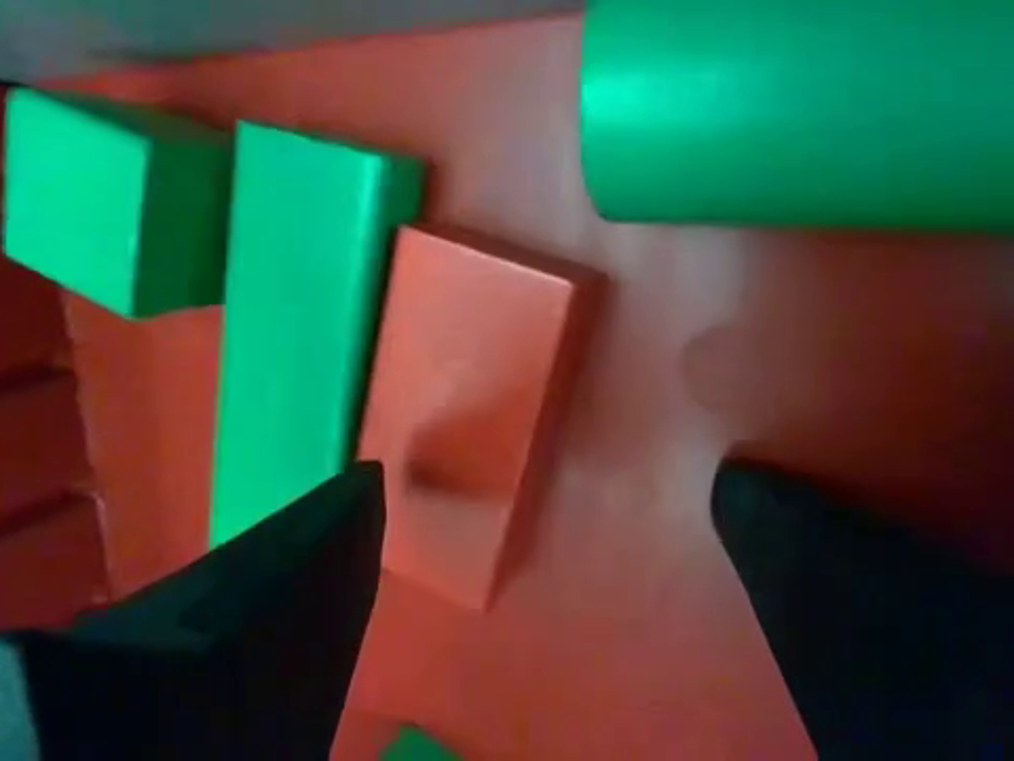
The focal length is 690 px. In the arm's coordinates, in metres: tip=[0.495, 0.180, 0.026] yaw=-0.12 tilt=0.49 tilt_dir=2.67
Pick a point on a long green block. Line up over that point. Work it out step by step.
Long green block: pixel (292, 318)
Where the gripper would land: (606, 470)
Error right in the image ≈ -0.049 m
Error up in the image ≈ 0.026 m
Image right, in the arm's axes = (cos(yaw), sin(yaw)) = (cos(-0.12), sin(-0.12)) = (0.993, -0.120)
Image up, in the arm's axes = (-sin(yaw), cos(yaw)) = (0.120, 0.993)
Move = error right × image right + error up × image up = -0.049 × (0.993, -0.120) + 0.026 × (0.120, 0.993) = (-0.046, 0.032) m
Goal = tip + move = (0.495, 0.180) + (-0.046, 0.032) = (0.449, 0.212) m
Length of the move = √((-0.046)² + 0.032²) = 0.056 m
Lined up before the move (within 0.02 m)? 0.056 ≥ 0.02, so no
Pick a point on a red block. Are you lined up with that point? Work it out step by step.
Red block: pixel (474, 413)
Where the gripper would land: (606, 470)
Error right in the image ≈ -0.016 m
Error up in the image ≈ 0.013 m
Image right, in the arm's axes = (cos(yaw), sin(yaw)) = (cos(-0.12), sin(-0.12)) = (0.993, -0.120)
Image up, in the arm's axes = (-sin(yaw), cos(yaw)) = (0.120, 0.993)
Move = error right × image right + error up × image up = -0.016 × (0.993, -0.120) + 0.013 × (0.120, 0.993) = (-0.014, 0.015) m
Goal = tip + move = (0.495, 0.180) + (-0.014, 0.015) = (0.481, 0.195) m
Length of the move = √((-0.014)² + 0.015²) = 0.021 m
Lined up (within 0.02 m)? 0.021 ≥ 0.02, so no
